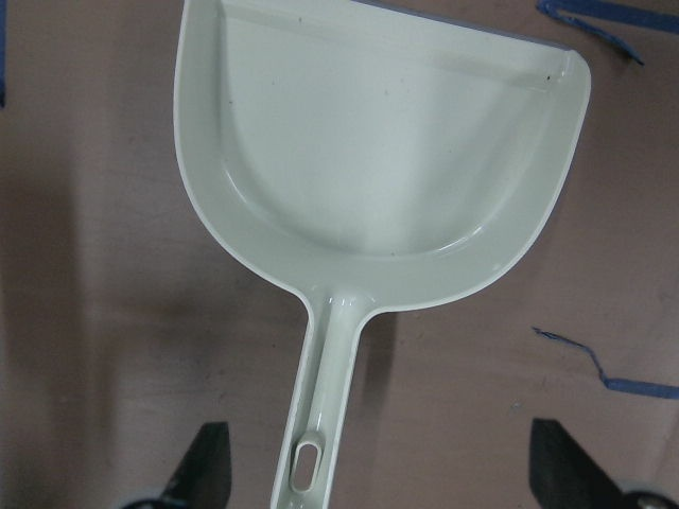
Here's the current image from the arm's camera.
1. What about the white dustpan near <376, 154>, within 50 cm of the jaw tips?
yep
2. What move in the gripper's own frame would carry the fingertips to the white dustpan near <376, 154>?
1.0 cm right, 10.4 cm up and 16.8 cm forward
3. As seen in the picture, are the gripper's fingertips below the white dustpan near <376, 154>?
yep
